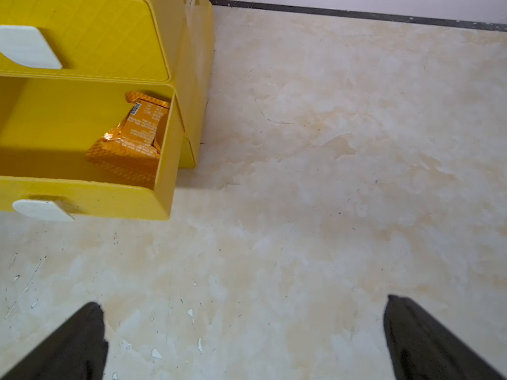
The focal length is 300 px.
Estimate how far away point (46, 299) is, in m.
0.30
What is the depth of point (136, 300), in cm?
30.3
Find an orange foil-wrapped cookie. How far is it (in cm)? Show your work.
Location: (125, 152)
Opposite edges: (117, 175), (143, 93)
Apparent size = sqrt((143 - 117)**2 + (175 - 93)**2) = 86 px
Real size ~ 7.9 cm
Depth = focal length * real size / apparent size = 300 * 7.9 / 86 = 27.6 cm
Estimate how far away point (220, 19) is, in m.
0.50
